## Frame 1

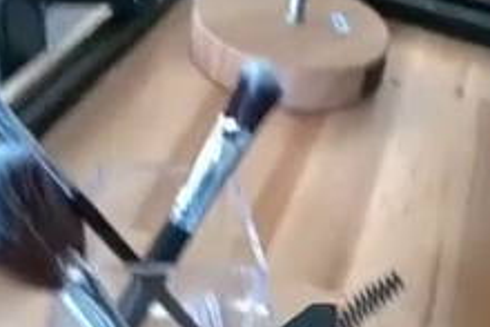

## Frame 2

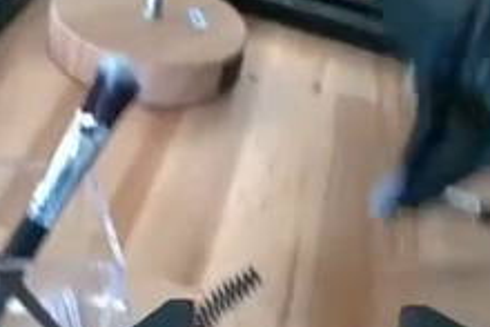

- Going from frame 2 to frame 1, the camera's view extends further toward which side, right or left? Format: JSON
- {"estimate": "left"}
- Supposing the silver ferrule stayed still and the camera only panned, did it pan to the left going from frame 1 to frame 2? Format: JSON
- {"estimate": "no"}
